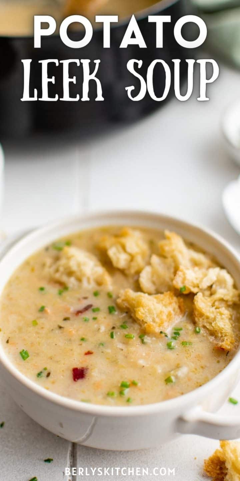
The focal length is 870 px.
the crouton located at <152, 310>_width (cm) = 2.1
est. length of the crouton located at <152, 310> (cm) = 3.5
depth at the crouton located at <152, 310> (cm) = 45.3
